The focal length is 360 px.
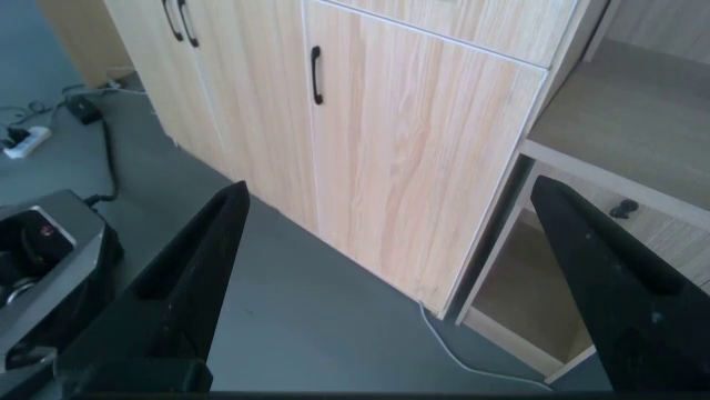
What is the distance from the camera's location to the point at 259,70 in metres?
0.83

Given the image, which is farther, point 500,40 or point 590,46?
point 590,46

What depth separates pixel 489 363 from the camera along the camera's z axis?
1.00 metres

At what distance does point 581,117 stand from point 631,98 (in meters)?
0.12

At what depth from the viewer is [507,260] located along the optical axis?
1066 mm

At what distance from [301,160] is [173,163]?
775mm

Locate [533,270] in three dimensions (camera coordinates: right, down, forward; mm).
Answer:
(519, 173, 1049)

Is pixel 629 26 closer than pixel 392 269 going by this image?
Yes

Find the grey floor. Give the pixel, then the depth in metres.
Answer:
(332,332), 1.057 metres

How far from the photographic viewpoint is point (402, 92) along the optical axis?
640 mm

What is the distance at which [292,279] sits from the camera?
115.8 cm

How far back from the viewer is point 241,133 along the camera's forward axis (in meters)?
1.07

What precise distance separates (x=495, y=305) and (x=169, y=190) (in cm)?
120.1

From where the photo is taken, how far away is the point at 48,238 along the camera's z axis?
100.3 cm

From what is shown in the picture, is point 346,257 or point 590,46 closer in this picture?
point 590,46

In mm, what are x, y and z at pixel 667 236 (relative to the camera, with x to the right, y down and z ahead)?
(466, 37, 536)

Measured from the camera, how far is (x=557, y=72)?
0.50m

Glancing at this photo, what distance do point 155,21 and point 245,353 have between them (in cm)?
94.4
